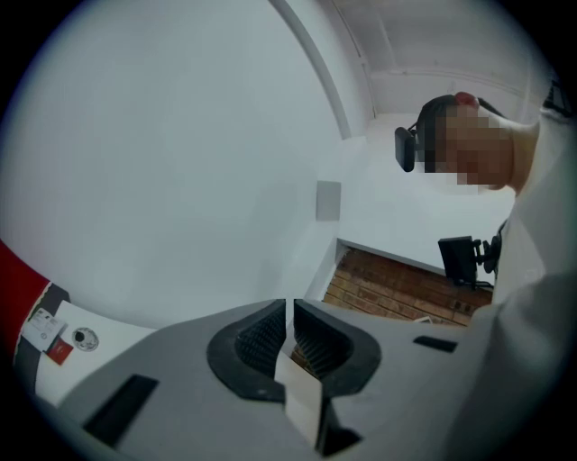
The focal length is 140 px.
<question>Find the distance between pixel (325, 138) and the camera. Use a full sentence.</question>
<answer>In camera coordinates, pixel (325, 138) has a depth of 28.9 inches.</answer>
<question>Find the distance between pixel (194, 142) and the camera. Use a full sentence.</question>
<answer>In camera coordinates, pixel (194, 142) has a depth of 11.5 inches.</answer>
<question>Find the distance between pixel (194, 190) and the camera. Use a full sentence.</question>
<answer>In camera coordinates, pixel (194, 190) has a depth of 13.1 inches.</answer>
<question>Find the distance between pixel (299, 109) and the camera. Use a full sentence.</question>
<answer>In camera coordinates, pixel (299, 109) has a depth of 20.7 inches.</answer>
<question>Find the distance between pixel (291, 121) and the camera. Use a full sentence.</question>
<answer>In camera coordinates, pixel (291, 121) has a depth of 20.3 inches.</answer>
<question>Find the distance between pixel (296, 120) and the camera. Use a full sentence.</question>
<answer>In camera coordinates, pixel (296, 120) has a depth of 21.0 inches.</answer>
